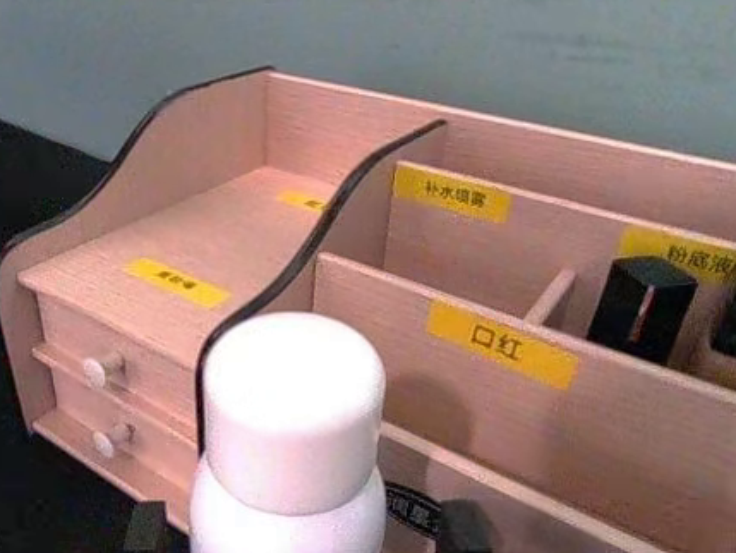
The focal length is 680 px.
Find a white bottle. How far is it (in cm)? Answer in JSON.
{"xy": [289, 504], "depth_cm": 12.8}
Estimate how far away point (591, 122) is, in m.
0.353
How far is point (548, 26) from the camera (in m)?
0.348
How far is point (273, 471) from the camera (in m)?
0.124
